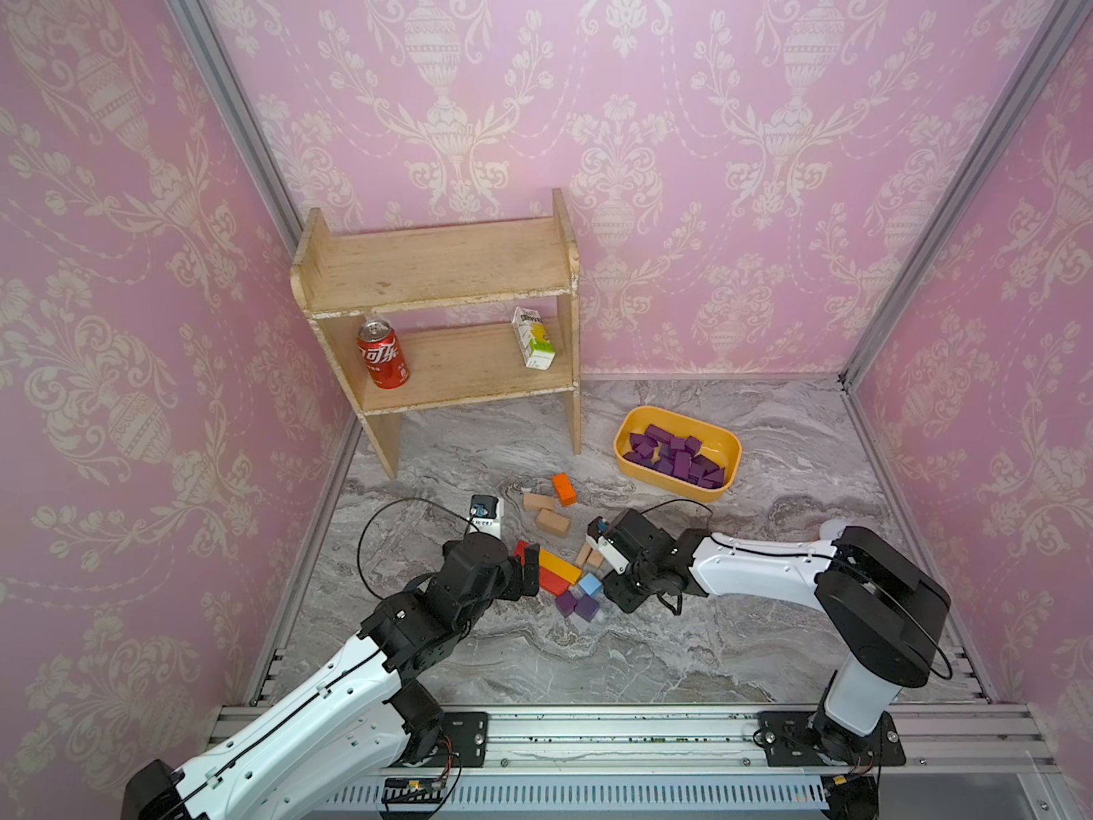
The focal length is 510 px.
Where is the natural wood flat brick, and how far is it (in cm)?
(552, 521), 96.0 cm
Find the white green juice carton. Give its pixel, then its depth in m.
(537, 350), 0.906 m
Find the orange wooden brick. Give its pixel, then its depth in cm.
(566, 494), 100.1 cm
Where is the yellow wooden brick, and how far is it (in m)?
(549, 562), 0.925 m
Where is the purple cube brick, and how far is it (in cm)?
(586, 607), 86.2 cm
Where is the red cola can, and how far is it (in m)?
(379, 347), 0.839 m
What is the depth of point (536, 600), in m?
0.892
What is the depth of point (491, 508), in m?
0.683
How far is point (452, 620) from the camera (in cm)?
57.3
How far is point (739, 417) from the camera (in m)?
1.160
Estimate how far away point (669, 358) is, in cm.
122.4
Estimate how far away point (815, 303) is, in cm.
109.8
